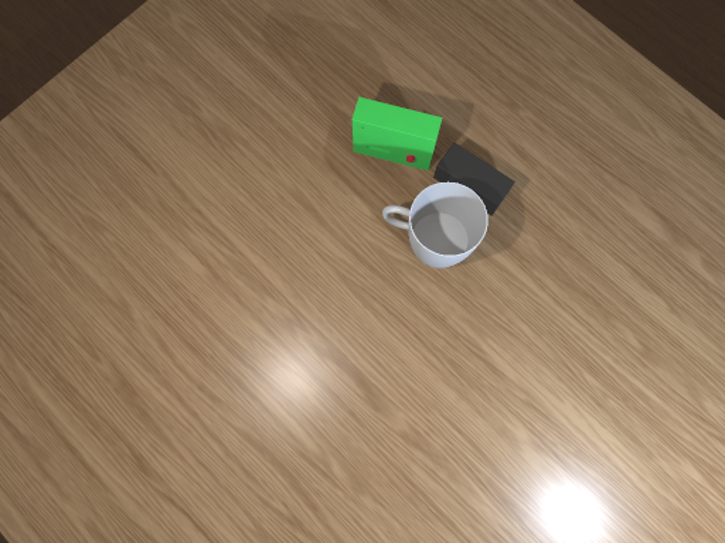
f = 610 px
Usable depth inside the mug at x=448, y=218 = 3.7 inches
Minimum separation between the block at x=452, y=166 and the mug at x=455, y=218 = 1.0 inches
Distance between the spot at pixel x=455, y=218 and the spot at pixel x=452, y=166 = 2.9 inches
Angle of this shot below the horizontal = 77 deg
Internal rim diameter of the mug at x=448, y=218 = 3.8 inches
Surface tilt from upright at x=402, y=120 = 90 deg
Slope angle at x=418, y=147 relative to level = 90 deg
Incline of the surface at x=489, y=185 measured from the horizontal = 0 deg
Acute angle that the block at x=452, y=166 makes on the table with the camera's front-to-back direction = 53 deg
